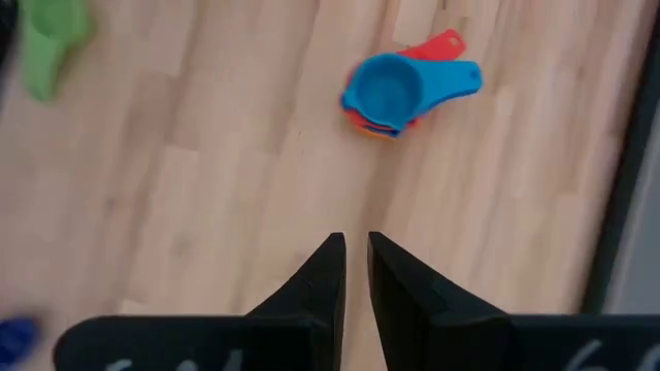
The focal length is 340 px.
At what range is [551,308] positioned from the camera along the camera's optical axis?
0.39 m

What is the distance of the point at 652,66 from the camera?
0.38 meters

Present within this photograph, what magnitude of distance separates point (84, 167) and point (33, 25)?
16.0cm

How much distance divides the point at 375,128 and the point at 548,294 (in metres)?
0.29

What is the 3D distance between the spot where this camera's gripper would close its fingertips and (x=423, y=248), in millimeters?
305

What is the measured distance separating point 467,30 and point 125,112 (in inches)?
16.37

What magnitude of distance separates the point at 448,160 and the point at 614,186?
20.1 cm

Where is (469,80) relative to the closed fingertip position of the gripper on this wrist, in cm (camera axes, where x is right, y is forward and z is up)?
(13.2, 22.4, 12.5)

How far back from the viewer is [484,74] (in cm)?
39.1

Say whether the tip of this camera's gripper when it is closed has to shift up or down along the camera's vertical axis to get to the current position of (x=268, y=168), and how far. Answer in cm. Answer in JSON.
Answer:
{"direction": "up", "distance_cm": 4.0}

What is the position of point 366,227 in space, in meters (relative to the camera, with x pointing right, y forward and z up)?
(0.045, 0.391, -0.048)

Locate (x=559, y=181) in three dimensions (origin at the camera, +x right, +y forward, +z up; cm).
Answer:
(27.5, 39.2, 0.6)

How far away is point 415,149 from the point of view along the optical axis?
39.1 cm

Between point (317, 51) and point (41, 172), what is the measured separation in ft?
1.17

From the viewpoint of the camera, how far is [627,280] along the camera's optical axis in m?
0.38

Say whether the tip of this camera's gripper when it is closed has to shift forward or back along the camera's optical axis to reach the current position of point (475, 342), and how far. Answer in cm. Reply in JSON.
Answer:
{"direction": "back", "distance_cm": 6.4}

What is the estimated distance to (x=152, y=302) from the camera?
391 mm

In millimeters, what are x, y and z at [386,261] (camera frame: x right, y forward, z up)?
(14, 83, -19)

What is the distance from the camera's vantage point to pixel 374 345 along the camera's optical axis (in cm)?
39.2

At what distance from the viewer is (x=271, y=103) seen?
1.280 ft

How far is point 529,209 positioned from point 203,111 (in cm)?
40.2

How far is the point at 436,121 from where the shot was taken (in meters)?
0.39
